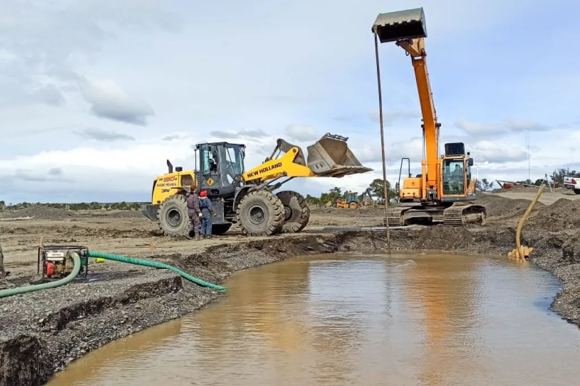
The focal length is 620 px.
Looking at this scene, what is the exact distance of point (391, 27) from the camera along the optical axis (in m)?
15.4

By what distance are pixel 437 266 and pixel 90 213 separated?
28316 millimetres

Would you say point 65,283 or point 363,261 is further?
point 363,261

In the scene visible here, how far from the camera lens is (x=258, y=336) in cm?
683

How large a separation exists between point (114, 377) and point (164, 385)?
0.53m

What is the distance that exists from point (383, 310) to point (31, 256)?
750 centimetres

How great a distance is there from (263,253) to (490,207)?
2062cm

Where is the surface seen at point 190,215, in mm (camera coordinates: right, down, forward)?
(-2643, 595, 16382)

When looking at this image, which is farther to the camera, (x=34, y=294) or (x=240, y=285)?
(x=240, y=285)

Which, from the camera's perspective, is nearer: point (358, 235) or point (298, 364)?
point (298, 364)

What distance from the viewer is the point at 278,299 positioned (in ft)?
30.0

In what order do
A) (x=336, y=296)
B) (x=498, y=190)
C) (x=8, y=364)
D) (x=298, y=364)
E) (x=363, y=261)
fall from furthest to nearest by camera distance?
(x=498, y=190)
(x=363, y=261)
(x=336, y=296)
(x=298, y=364)
(x=8, y=364)

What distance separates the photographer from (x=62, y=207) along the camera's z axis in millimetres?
51702

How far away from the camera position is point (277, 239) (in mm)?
15026

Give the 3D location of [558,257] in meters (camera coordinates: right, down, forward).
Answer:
(5.75, 1.38, 13.54)

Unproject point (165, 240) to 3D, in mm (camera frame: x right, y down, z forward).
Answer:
(-3345, 1283, 16612)

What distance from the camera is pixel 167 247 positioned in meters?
13.9

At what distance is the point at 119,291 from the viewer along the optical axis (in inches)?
289

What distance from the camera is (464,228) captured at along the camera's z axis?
17246mm

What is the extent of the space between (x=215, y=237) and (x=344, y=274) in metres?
5.92

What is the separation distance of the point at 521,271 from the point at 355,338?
22.7 feet

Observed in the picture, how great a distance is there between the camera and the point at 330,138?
16604 mm

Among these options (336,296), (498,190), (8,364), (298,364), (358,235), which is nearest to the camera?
(8,364)
